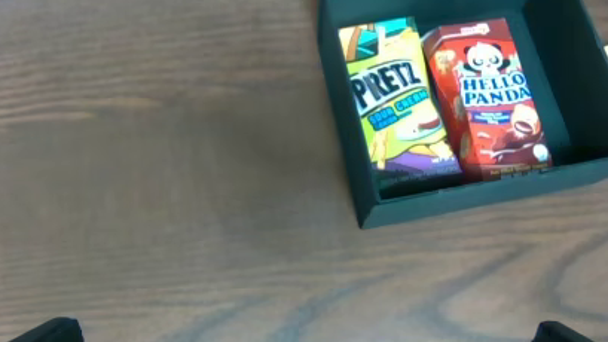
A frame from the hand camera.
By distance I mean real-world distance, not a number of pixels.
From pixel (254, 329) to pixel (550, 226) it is 25.3 centimeters.
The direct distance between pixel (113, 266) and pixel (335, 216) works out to 18.4 centimeters.
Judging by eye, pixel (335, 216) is 39.8 centimeters from the camera.
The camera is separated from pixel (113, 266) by 38.7 centimeters.
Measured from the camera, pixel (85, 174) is 41.1 centimeters away.
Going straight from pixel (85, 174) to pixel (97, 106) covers 6.4 centimeters.
